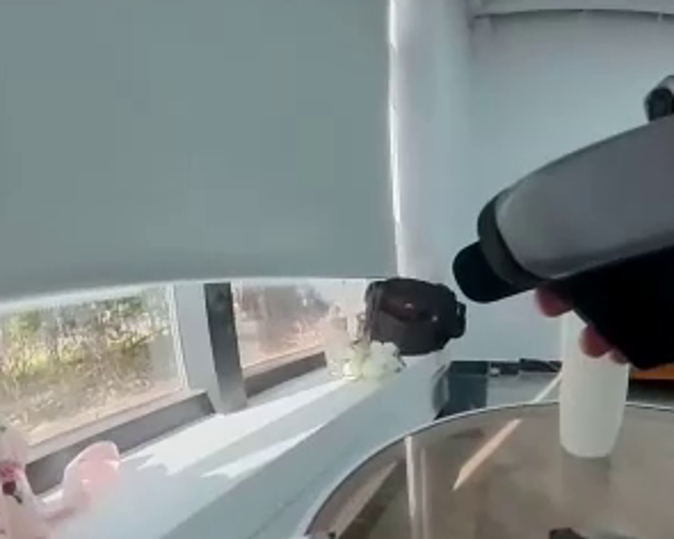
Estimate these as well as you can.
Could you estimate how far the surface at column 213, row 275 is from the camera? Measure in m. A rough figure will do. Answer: 0.75 m
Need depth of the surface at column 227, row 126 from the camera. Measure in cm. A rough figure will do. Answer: 81 cm
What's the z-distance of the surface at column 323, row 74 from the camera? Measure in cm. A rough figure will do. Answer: 114 cm
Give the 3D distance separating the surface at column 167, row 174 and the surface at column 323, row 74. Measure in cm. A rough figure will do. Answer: 69 cm
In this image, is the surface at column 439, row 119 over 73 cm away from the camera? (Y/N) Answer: Y
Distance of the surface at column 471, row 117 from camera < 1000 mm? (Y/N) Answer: N
